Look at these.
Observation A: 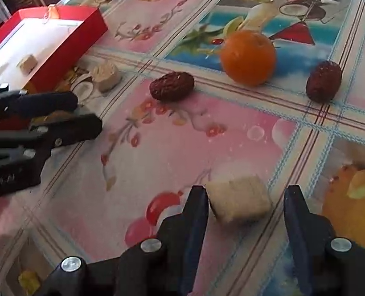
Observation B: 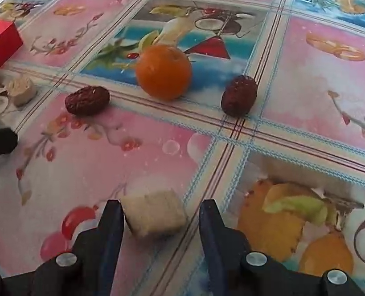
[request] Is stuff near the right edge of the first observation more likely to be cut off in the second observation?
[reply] no
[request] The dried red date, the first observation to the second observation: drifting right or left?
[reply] left
